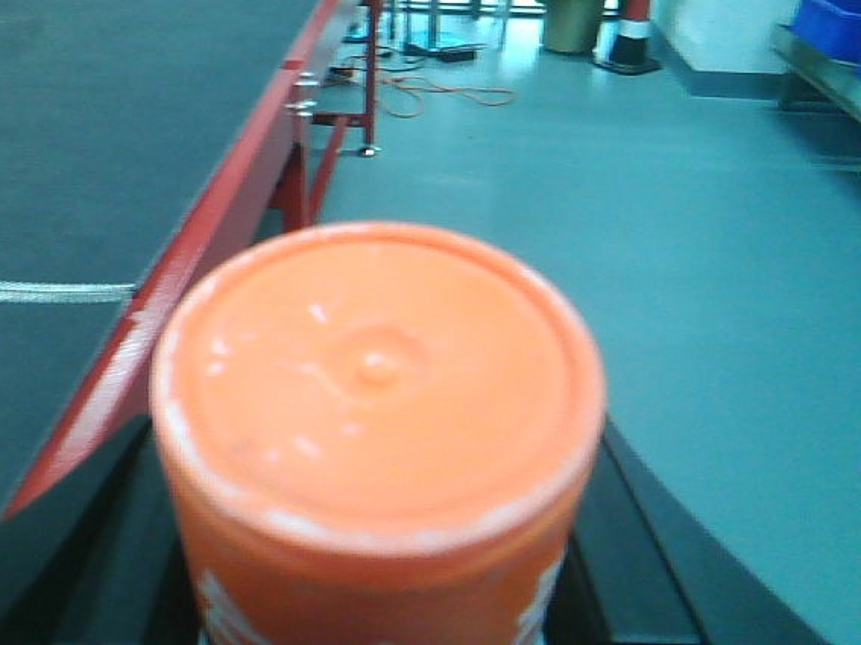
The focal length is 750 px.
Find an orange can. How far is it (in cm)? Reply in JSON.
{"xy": [380, 393], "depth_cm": 8.3}
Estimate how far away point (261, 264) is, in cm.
9.8
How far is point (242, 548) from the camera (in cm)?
7.4
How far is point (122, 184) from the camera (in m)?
0.791
